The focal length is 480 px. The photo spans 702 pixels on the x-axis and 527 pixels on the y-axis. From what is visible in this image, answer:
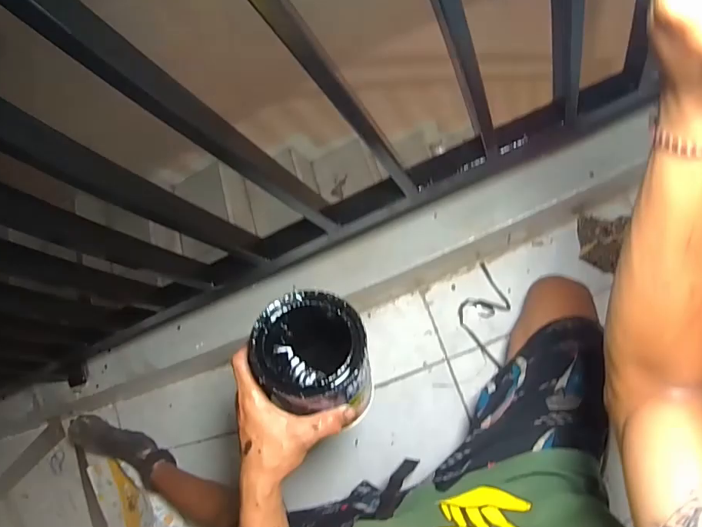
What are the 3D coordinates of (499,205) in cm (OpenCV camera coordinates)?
(21.5, -8.2, 66.2)

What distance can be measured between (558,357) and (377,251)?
309 millimetres

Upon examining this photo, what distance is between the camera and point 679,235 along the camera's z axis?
211 mm

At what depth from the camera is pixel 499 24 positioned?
1154mm

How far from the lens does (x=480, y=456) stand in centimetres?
53.1

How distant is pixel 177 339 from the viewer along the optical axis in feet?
2.720

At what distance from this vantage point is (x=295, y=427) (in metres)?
0.392

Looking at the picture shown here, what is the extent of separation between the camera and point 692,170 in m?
0.189

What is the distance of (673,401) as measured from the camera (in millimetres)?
246

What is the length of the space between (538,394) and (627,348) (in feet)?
0.956

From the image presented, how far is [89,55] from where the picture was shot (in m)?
0.238

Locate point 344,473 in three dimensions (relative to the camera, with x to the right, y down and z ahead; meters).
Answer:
(-0.018, 0.382, 0.802)

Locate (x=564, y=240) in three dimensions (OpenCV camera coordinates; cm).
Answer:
(35.8, -3.3, 74.0)

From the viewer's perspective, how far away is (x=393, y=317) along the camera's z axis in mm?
830
